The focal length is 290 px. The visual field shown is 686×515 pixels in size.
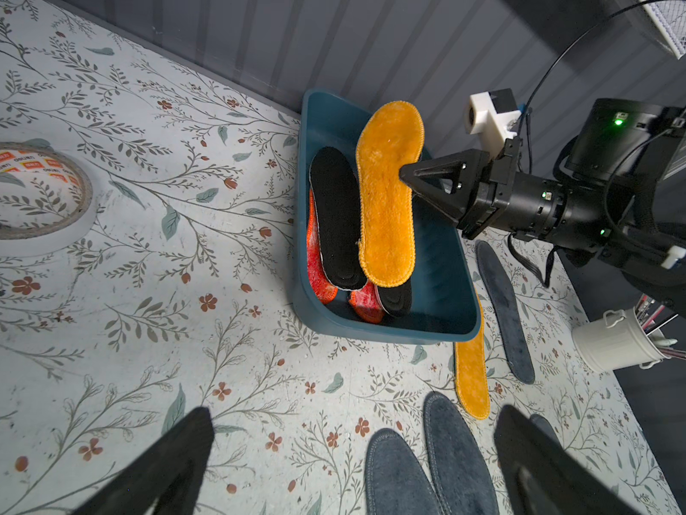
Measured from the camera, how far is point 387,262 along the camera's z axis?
306 mm

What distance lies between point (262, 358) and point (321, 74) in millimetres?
425

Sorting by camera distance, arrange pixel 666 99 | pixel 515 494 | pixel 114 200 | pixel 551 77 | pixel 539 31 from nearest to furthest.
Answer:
pixel 515 494 → pixel 114 200 → pixel 539 31 → pixel 551 77 → pixel 666 99

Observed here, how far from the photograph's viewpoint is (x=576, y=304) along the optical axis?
0.670 m

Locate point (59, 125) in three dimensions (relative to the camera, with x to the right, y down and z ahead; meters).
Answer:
(-0.282, -0.123, 0.297)

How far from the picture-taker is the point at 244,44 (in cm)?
44.6

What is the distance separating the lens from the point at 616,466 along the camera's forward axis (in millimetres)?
459

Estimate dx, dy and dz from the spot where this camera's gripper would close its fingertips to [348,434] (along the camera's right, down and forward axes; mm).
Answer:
(2, 115, 193)

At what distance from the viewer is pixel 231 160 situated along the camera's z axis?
1.247 feet

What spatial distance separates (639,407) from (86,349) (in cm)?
91.0

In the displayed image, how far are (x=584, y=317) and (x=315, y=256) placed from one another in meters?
0.694

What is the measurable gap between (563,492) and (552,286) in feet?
2.408

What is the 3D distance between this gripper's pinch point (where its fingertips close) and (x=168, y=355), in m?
0.219

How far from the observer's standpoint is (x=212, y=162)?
0.364m

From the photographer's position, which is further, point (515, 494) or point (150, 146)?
point (150, 146)

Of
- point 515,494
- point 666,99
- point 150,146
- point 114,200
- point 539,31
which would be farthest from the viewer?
point 666,99

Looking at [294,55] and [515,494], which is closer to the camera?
[515,494]

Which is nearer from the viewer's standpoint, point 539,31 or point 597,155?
point 597,155

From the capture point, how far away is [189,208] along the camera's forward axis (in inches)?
12.69

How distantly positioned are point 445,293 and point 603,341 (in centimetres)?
39.4

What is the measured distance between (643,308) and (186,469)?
0.738 meters

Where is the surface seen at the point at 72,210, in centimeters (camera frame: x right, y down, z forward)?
(-24.3, -4.0, 26.8)

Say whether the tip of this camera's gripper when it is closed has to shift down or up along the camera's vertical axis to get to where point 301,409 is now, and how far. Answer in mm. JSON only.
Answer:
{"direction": "down", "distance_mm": 86}

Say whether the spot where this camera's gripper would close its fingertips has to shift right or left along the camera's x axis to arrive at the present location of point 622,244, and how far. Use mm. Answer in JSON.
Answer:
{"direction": "right", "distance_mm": 221}

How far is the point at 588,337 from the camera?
1.849 ft

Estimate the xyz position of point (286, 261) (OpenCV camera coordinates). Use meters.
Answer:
(-0.067, 0.005, 0.348)

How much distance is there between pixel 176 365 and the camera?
0.250 meters
